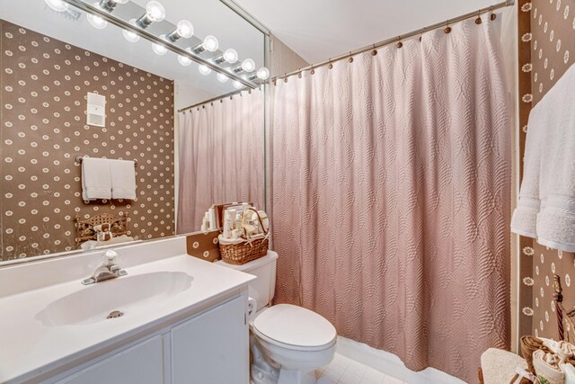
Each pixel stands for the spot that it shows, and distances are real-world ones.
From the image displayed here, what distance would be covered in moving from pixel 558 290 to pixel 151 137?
172 cm

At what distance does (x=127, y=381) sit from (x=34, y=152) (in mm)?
872

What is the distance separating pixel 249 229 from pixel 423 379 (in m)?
1.34

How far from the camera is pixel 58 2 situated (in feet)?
3.14

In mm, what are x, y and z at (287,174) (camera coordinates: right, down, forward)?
(-3, -125, 1735)

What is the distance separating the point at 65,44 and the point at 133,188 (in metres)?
0.63

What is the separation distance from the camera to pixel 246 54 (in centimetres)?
182

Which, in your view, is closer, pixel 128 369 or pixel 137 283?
pixel 128 369

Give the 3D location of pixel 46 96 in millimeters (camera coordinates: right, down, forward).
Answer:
(-919, -363, 904)

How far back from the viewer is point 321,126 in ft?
5.26

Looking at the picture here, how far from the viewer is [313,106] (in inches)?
64.8

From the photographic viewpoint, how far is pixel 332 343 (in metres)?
1.17

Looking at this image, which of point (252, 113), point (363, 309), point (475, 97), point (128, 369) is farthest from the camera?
point (252, 113)

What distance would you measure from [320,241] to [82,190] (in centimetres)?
130

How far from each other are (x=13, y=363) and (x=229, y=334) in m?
0.58

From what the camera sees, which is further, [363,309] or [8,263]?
[363,309]

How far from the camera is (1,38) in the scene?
824mm

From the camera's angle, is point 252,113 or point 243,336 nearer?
point 243,336

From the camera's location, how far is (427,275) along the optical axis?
4.25 ft

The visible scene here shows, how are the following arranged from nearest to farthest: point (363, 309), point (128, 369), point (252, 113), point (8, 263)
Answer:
point (128, 369)
point (8, 263)
point (363, 309)
point (252, 113)

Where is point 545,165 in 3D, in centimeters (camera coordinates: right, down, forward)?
(76, -8, 69)

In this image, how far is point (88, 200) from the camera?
102 cm

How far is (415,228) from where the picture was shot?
4.19 ft
